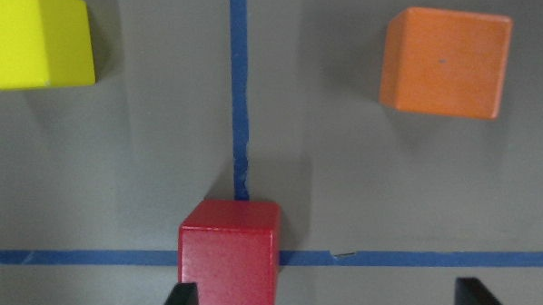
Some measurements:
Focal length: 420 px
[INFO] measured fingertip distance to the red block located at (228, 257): 70 millimetres.
